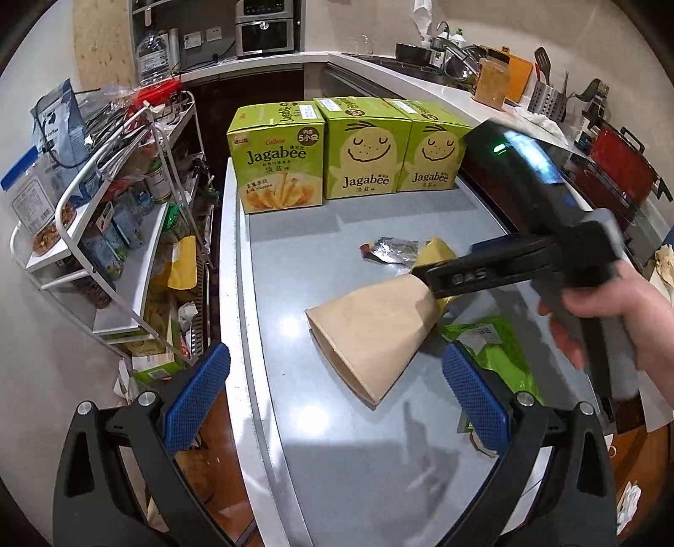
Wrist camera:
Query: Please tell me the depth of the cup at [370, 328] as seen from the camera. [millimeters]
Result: 180 mm
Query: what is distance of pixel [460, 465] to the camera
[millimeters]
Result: 151 mm
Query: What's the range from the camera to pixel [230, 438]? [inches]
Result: 27.9 in
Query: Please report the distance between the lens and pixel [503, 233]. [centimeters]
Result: 31.6 cm
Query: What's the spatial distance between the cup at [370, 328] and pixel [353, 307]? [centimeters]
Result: 2.2 cm
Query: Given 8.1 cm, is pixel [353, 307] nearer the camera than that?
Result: no
